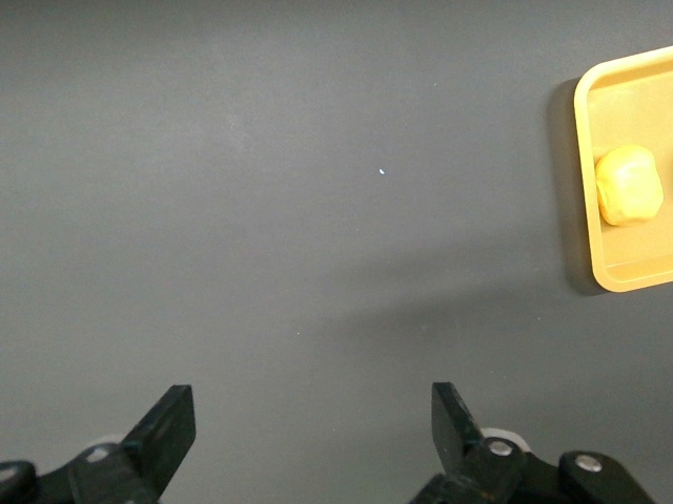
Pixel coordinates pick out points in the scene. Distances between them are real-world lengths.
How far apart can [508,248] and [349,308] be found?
211 millimetres

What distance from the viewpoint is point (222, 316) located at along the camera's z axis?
1.686 feet

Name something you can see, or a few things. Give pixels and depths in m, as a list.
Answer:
- potato (629,185): 0.441 m

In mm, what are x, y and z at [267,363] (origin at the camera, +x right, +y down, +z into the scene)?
(-94, 139, 528)

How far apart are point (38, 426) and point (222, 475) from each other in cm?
25.3

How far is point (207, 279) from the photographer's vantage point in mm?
504

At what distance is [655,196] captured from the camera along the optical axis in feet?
1.456

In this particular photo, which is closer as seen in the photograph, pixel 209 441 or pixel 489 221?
pixel 489 221

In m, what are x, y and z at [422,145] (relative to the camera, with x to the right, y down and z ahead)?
(0.096, -0.130, 0.477)

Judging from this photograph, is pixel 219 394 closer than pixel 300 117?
No

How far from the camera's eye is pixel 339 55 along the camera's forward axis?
0.455 meters

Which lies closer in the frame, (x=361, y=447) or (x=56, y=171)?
(x=56, y=171)

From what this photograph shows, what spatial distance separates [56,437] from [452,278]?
56.7 cm

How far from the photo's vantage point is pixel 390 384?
21.17 inches

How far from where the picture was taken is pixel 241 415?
0.543m

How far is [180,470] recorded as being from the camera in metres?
0.558

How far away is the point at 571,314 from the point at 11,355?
2.373 ft

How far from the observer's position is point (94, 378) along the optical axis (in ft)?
1.732
